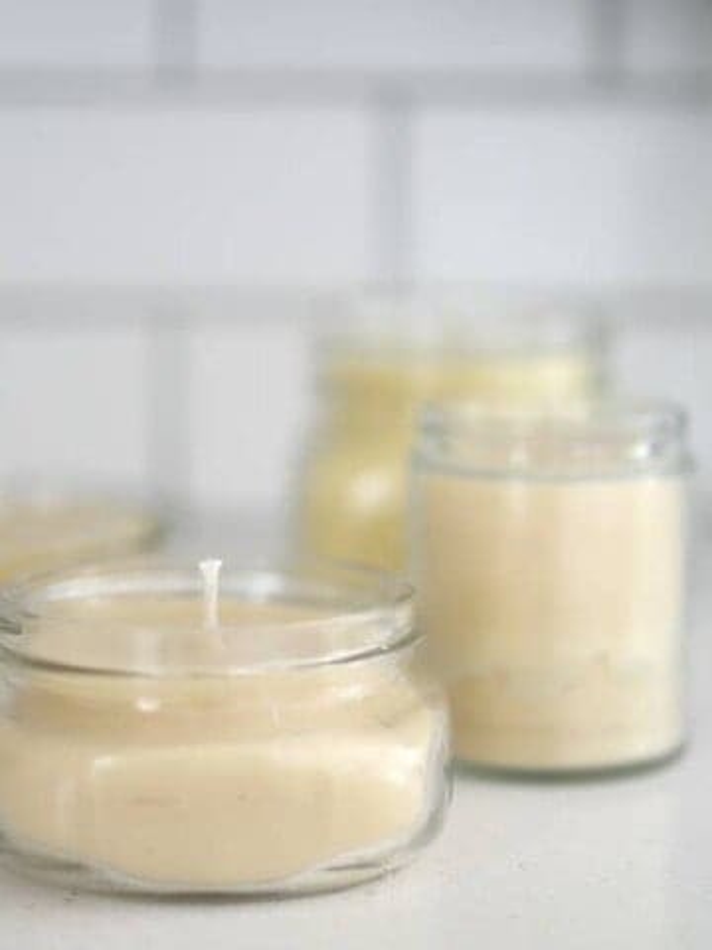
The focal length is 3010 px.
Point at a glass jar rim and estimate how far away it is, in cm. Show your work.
Location: (556, 438)
Edges: (418, 438), (685, 438)
Size in the image = 685 - 418 = 267 px
Actual size ≈ 6.1 cm
Depth = focal length * actual size / size in the image = 3010 * 6.1 / 267 = 68.8 cm
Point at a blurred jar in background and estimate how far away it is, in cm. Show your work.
Location: (408, 379)
Edges: (297, 513), (562, 307)
Size in the image = sqrt((562 - 297)^2 + (513 - 307)^2) = 336 px
Actual size ≈ 9.5 cm
Depth = focal length * actual size / size in the image = 3010 * 9.5 / 336 = 85.1 cm
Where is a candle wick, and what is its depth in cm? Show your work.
Location: (210, 592)
Edges: (210, 561), (212, 628)
Size in the image = sqrt((212 - 210)^2 + (628 - 561)^2) = 67 px
Actual size ≈ 1.4 cm
Depth = focal length * actual size / size in the image = 3010 * 1.4 / 67 = 62.9 cm
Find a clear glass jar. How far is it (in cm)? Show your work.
Location: (556, 582)
Edges: (536, 416), (576, 768)
Size in the image = sqrt((576 - 536)^2 + (768 - 416)^2) = 354 px
Actual size ≈ 7.9 cm
Depth = focal length * actual size / size in the image = 3010 * 7.9 / 354 = 67.2 cm
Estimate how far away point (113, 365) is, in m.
1.031
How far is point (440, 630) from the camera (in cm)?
67.6
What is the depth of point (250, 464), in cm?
104.4
